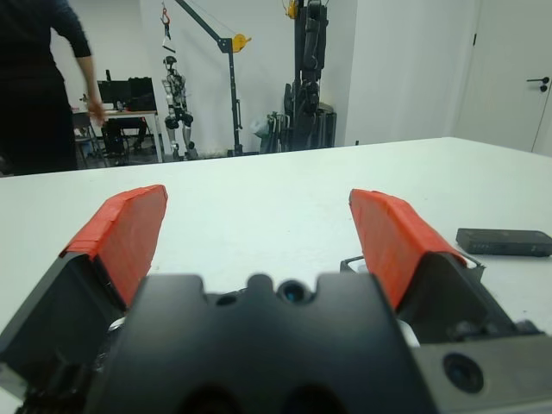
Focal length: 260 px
> Estimate the real-world distance between pixel (489, 257) and pixel (341, 184). (Unit: cm) No need to be exact. Just the number.
25
> Work out whether pixel (31, 276) or pixel (513, 222) is the more distant one.
pixel (513, 222)
> ok so pixel (529, 301) and pixel (461, 50), which one is further away from the camera in this shot
pixel (461, 50)
> Camera distance of pixel (341, 184)? (Unit: cm) No need to be exact. Just the number.
47
> nearer the camera? pixel (503, 289) or pixel (489, 257)
pixel (503, 289)
